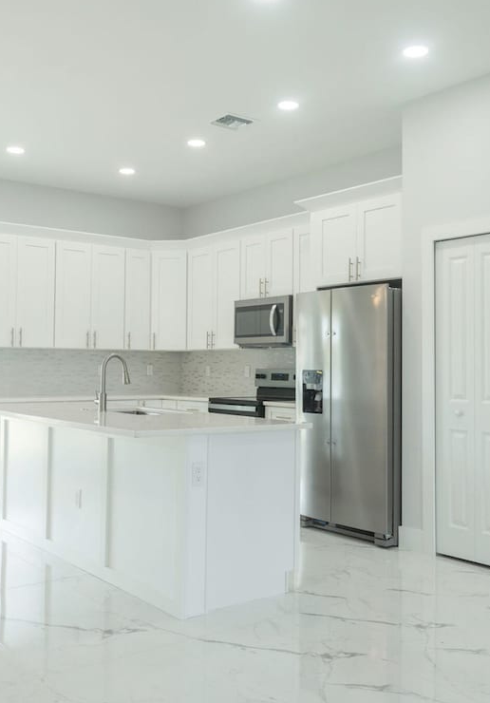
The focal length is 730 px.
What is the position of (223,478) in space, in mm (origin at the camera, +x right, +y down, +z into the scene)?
(-104, 615, 3543)

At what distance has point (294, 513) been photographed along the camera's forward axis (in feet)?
12.6

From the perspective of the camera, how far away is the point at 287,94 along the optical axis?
187 inches

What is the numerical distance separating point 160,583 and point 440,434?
6.81 feet

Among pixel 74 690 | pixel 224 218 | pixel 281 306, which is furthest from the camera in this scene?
pixel 224 218

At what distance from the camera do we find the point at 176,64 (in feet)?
14.1

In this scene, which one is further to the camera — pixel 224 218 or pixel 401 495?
pixel 224 218

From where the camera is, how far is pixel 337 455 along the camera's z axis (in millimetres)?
5087

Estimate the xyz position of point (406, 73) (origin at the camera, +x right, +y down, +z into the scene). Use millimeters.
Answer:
(973, -1670, 4381)

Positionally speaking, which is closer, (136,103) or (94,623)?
(94,623)

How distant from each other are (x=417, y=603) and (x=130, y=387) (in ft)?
15.7

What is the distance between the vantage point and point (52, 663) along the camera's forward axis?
9.25ft

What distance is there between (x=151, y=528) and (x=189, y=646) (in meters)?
0.72

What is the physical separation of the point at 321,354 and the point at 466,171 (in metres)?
1.59

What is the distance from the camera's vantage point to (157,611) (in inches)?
136

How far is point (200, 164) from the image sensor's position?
21.2 feet

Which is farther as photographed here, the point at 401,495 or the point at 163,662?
the point at 401,495

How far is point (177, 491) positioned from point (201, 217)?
5.11 meters

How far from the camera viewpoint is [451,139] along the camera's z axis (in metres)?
4.56

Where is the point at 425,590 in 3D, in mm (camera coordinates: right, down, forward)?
(960, 1267, 3873)

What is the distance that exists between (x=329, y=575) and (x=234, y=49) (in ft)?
9.87

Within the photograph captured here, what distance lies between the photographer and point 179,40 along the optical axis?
400 centimetres

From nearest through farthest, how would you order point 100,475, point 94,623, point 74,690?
1. point 74,690
2. point 94,623
3. point 100,475
